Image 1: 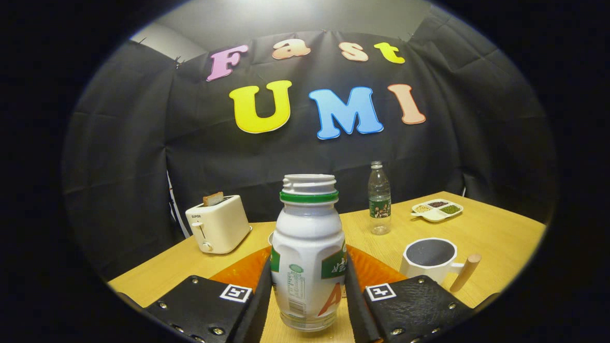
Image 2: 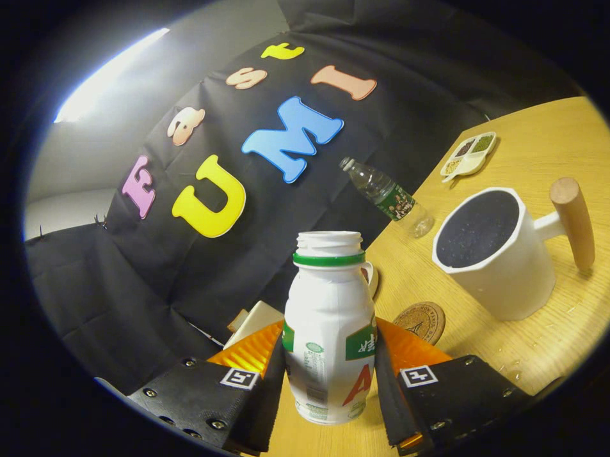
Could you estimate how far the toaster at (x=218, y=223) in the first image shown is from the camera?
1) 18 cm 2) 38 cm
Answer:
2) 38 cm
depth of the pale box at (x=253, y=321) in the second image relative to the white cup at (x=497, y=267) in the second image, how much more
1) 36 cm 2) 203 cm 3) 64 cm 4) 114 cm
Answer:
1) 36 cm
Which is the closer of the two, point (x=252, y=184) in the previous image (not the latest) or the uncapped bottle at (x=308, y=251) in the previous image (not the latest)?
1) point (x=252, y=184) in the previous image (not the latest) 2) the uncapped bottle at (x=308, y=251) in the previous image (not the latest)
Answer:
2) the uncapped bottle at (x=308, y=251) in the previous image (not the latest)
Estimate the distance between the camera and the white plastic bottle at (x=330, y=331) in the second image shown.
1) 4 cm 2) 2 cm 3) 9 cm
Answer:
3) 9 cm
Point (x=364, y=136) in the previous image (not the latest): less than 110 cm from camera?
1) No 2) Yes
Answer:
2) Yes
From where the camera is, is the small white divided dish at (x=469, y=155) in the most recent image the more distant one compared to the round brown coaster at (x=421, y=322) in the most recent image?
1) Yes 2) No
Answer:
1) Yes
